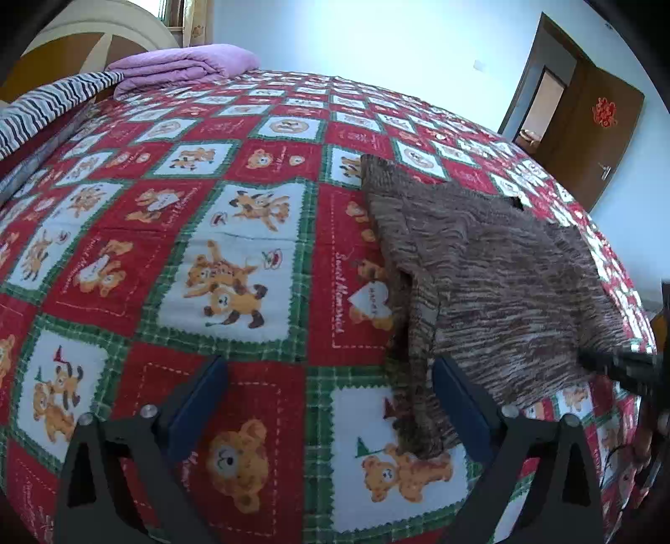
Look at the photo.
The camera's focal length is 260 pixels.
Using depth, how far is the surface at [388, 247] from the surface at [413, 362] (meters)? About 0.083 m
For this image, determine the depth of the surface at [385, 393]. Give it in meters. About 0.119 m
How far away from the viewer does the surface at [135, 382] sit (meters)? About 0.093 m
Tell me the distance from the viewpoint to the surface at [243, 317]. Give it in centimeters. About 13.0 cm
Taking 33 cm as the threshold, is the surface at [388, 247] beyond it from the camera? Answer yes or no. No
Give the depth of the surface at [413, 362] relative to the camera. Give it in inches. About 4.7 in
